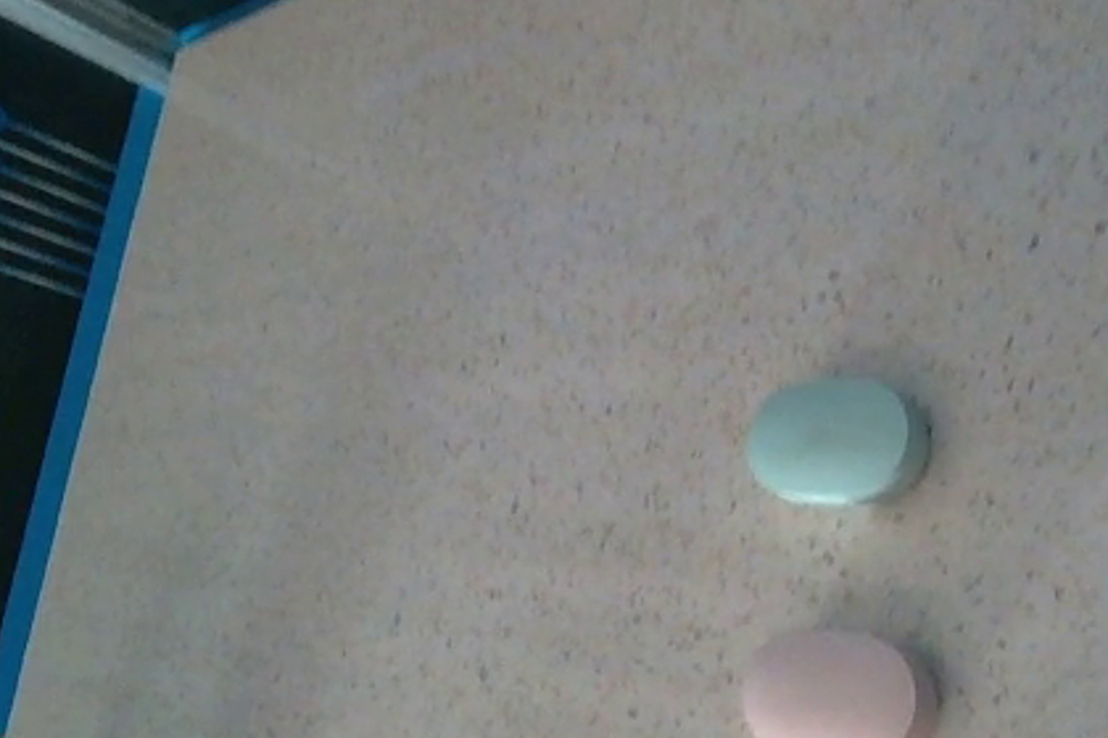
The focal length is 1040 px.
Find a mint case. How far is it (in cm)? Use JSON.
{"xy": [832, 441], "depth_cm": 33.8}
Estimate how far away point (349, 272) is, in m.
0.587
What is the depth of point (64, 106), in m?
0.827
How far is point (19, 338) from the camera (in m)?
0.801
